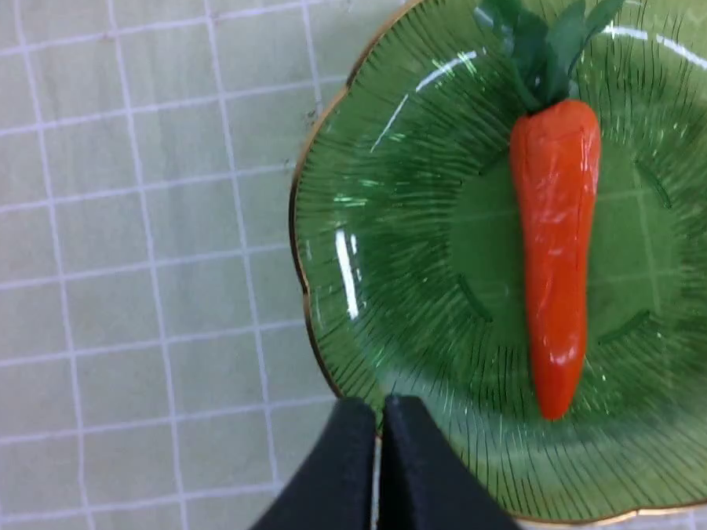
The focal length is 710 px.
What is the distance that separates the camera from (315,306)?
1.031 ft

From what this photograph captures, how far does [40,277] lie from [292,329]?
0.13 meters

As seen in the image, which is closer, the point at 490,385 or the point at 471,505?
the point at 471,505

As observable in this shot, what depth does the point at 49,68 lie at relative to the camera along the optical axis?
1.195 ft

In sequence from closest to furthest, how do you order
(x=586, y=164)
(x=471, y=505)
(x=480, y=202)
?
(x=471, y=505), (x=586, y=164), (x=480, y=202)

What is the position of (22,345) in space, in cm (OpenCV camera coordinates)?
(-16.7, 4.1, 36.2)

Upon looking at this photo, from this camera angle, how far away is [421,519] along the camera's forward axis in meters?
0.08

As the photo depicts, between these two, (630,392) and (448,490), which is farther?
(630,392)

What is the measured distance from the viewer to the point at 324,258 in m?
0.32

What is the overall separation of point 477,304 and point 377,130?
95 millimetres

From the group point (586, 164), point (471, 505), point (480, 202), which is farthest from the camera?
point (480, 202)

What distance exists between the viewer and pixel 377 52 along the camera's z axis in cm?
30.4

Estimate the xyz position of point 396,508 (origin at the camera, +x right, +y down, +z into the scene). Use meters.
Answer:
(0.006, 0.032, 0.094)

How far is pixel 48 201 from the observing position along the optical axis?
1.190ft

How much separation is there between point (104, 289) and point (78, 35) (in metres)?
0.13

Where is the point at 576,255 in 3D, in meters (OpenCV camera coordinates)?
(0.097, -0.004, 0.308)

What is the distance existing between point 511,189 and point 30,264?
24.2 cm

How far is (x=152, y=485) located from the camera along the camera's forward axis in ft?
1.15

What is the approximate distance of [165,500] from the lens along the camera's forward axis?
0.35 meters

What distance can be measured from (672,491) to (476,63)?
0.20m

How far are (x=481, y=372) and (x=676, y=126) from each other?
0.476 feet

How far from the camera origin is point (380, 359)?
12.94 inches
